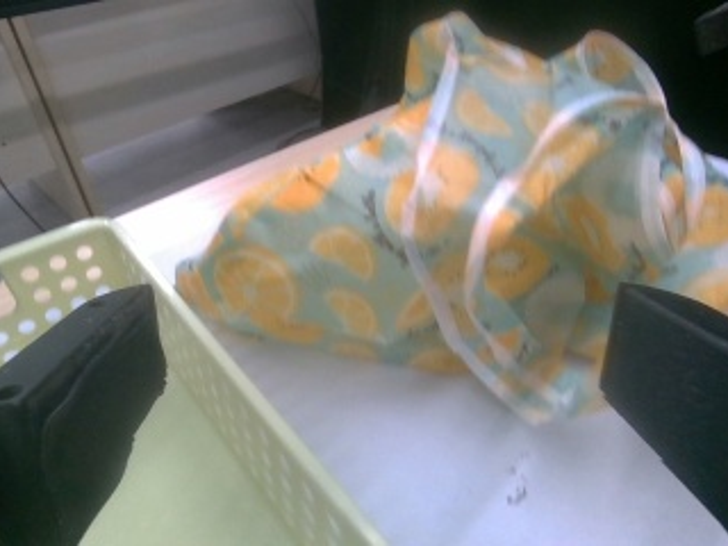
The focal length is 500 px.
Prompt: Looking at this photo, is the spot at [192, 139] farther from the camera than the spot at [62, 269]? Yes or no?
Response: Yes.

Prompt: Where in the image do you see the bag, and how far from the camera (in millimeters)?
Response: [487, 228], 221 millimeters

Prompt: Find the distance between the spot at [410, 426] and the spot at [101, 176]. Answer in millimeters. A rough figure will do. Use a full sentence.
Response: From the spot at [410, 426] to the spot at [101, 176] it is 1779 millimeters.

